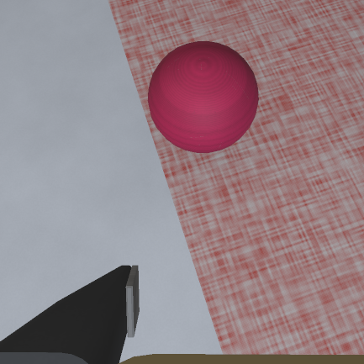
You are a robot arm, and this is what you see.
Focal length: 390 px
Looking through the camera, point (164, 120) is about 18.5 cm away.
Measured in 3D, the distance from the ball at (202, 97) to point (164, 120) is 2.3 cm.
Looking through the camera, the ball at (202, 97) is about 17.3 cm away.
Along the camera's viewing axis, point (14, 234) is 21.1 cm out.
